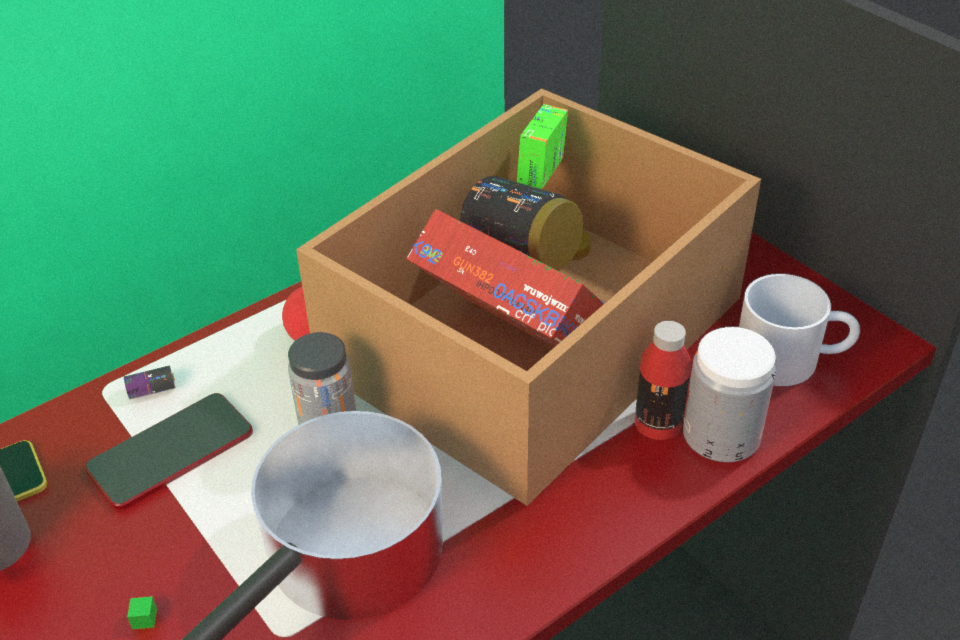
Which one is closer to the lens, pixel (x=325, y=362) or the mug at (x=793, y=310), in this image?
pixel (x=325, y=362)
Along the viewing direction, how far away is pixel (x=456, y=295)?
around 1.34 meters
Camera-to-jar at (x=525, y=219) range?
around 1.21 meters
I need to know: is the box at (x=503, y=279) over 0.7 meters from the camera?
yes
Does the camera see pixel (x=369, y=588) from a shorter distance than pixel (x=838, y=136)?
yes
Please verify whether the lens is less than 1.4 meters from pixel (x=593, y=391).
yes
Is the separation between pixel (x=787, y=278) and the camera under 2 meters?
yes
